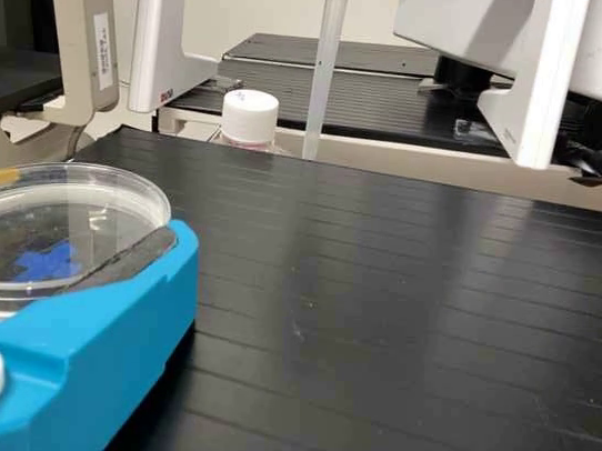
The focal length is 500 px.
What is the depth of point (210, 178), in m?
0.29
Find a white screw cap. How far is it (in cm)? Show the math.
Pixel: (250, 110)
Opposite edges: (223, 114), (276, 119)
Span in the image = √((276 - 223)² + (119 - 114)²) = 53 px
Real span ≈ 3.6 cm
Depth = focal length · real span / span in the image = 500 · 3.6 / 53 = 34.0 cm
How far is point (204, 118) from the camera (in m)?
0.41
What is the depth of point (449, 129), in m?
0.41
